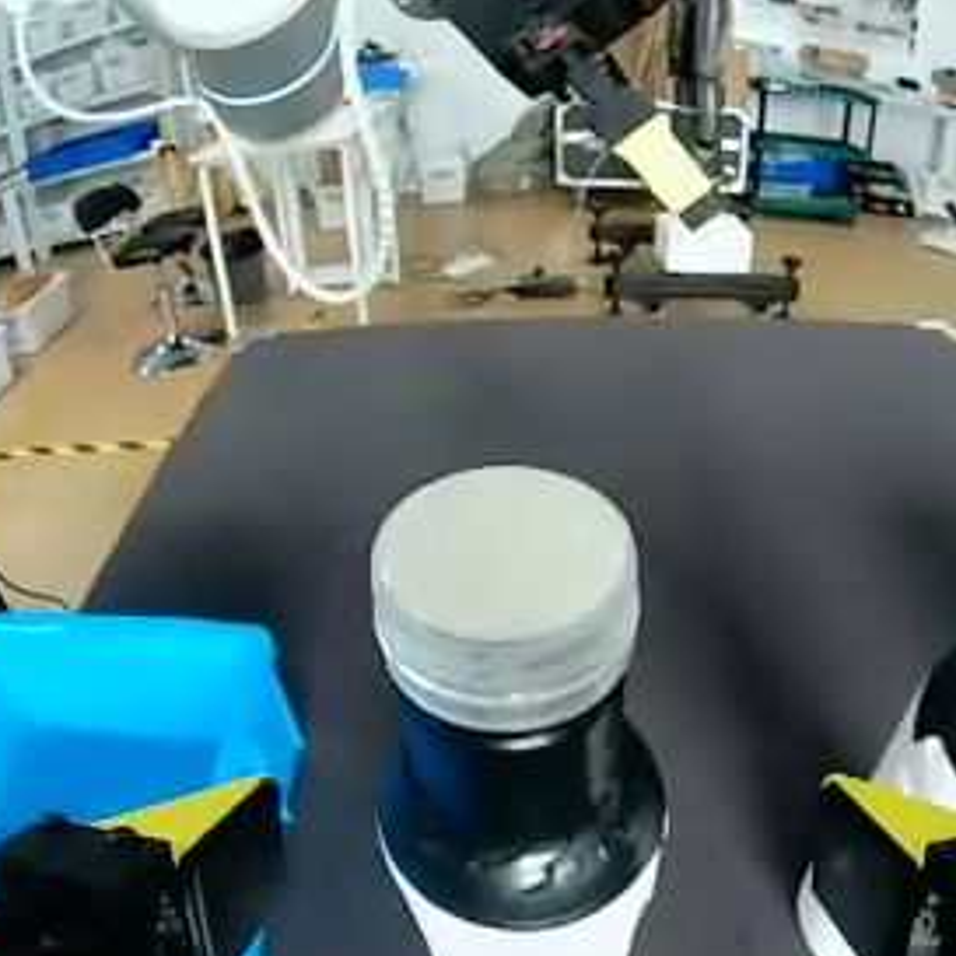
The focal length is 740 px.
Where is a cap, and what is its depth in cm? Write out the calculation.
Pixel: (502, 562)
Opposite edges: (506, 467), (506, 730)
Apparent size = 730 − 467 = 263 px
Physical size ≈ 3.9 cm
Depth = focal length × physical size ÷ apparent size = 740 × 3.9 ÷ 263 = 11.0 cm
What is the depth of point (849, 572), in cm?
39.5
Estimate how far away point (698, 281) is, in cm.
232.8
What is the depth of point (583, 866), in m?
0.129
